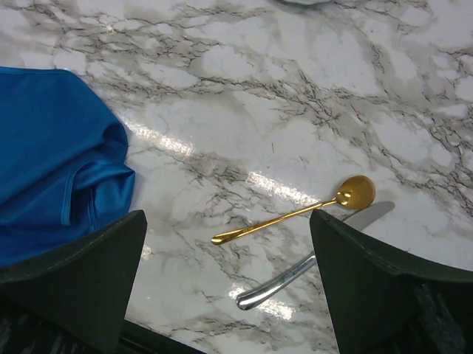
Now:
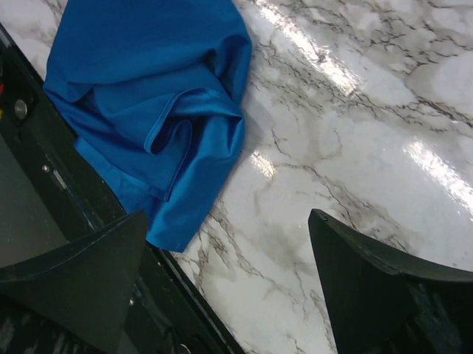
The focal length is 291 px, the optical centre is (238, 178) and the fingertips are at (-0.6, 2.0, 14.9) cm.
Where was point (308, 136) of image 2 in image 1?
[142, 126]
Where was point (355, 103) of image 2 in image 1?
[164, 93]
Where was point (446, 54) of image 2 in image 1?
[202, 50]
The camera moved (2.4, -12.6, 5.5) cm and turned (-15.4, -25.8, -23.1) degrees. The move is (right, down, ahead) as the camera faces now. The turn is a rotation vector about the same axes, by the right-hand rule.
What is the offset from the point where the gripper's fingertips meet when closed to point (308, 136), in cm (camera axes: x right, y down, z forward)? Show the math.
Same point in image 1: (142, 126)
Lens distortion: small
With the camera's turn undone = (142, 126) rotated by (15.4, 25.8, 23.1) degrees = (318, 33)
Shift in y = 33 − 136 = -103 px
Pixels from centre = 33 − 178 = -145 px
Depth = (focal length × move down − pixels from centre × move ahead) / shift = (291 × (-12.6) − (-145) × 5.5) / (-103) = (-3666.6 − (-797.5)) / (-103) = -2869.1 / (-103) = 27.9 cm
Right of the camera = (x − centre x) × depth / focal length = (308 − 238) × 27.9 / 291 = 6.7 cm
Down from the camera = (y − centre y) × depth / focal length = (136 − 178) × 27.9 / 291 = -4.0 cm
Offset = (right, down, depth) − fingertips = (6.7, -4.0, 27.9) − (-0.6, 2.0, 14.9) = (7.3, -6.0, 13.0) cm
Is that point where the fingertips would close? no
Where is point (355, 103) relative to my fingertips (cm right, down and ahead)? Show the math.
Same point in image 1: (164, 93)
Lens distortion: small
With the camera's turn undone = (164, 93) rotated by (15.4, 25.8, 23.1) degrees = (357, -1)
Shift in y = -1 − 103 = -104 px
Pixels from centre = -1 − 178 = -179 px
Depth = (focal length × move down − pixels from centre × move ahead) / shift = (291 × (-12.6) − (-179) × 5.5) / (-104) = (-3666.6 − (-984.5)) / (-104) = -2682.1 / (-104) = 25.8 cm
Right of the camera = (x − centre x) × depth / focal length = (355 − 238) × 25.8 / 291 = 10.4 cm
Down from the camera = (y − centre y) × depth / focal length = (103 − 178) × 25.8 / 291 = -6.6 cm
Offset = (right, down, depth) − fingertips = (10.4, -6.6, 25.8) − (-0.6, 2.0, 14.9) = (11.0, -8.6, 10.9) cm
Is that point where the fingertips would close? no
